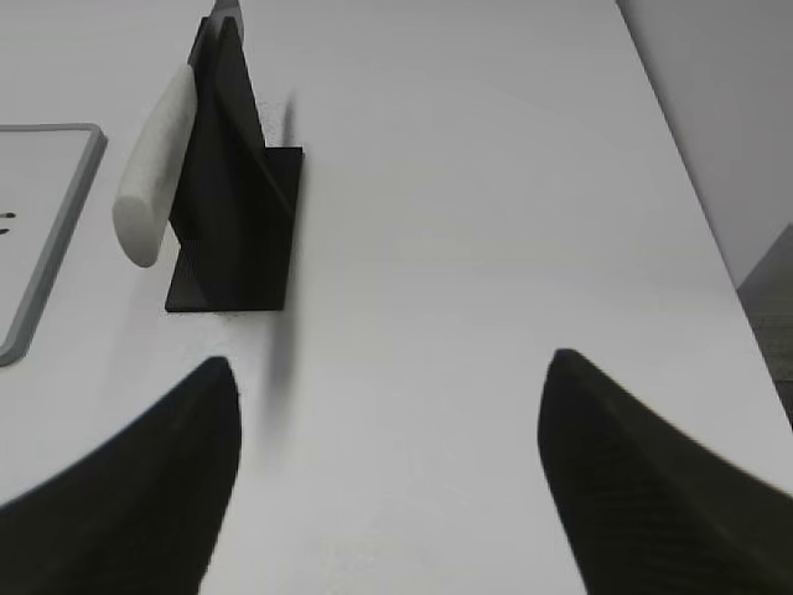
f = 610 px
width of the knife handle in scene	2.5 centimeters
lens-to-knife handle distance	28.4 centimeters
